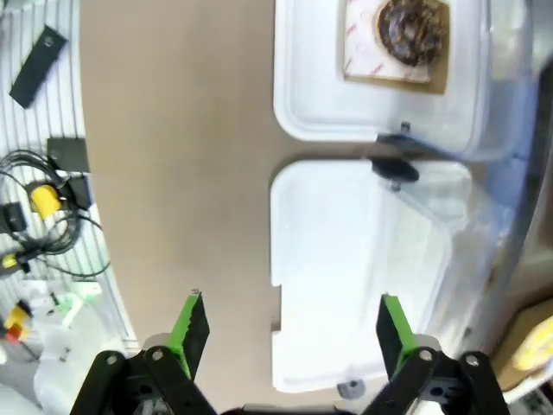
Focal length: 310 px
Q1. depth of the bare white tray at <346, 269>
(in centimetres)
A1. Approximately 46.6 cm.

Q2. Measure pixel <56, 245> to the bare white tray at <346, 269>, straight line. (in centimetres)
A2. Approximately 56.9 cm.

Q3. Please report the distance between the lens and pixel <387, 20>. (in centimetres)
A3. Approximately 30.3 cm.

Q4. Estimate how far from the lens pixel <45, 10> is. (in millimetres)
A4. Approximately 357 mm.

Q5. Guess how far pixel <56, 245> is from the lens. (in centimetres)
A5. Approximately 53.8 cm.

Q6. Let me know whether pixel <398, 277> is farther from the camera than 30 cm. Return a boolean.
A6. True

